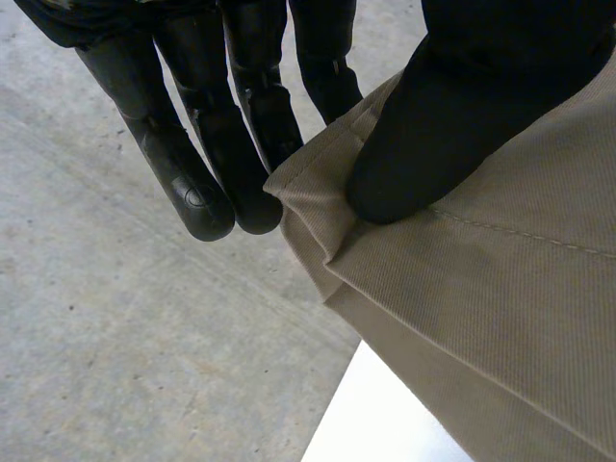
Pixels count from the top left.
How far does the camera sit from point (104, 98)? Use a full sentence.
Seen from the camera, point (104, 98) lies at a depth of 52.0 centimetres.
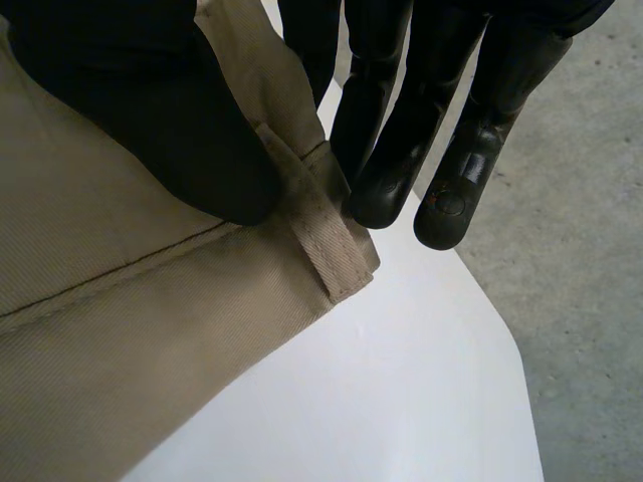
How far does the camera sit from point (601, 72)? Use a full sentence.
Seen from the camera, point (601, 72) lies at a depth of 46.0 centimetres.
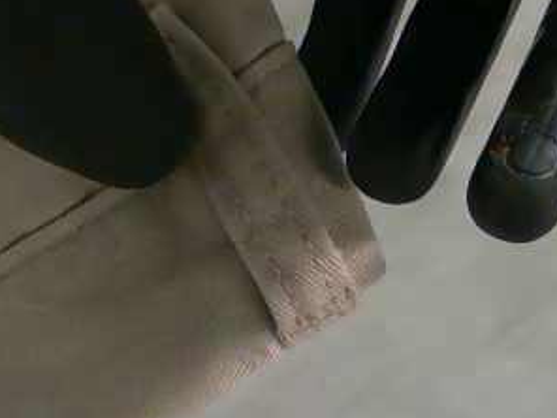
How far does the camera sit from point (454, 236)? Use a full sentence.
Seen from the camera, point (454, 236) lies at a depth of 57.6 centimetres.
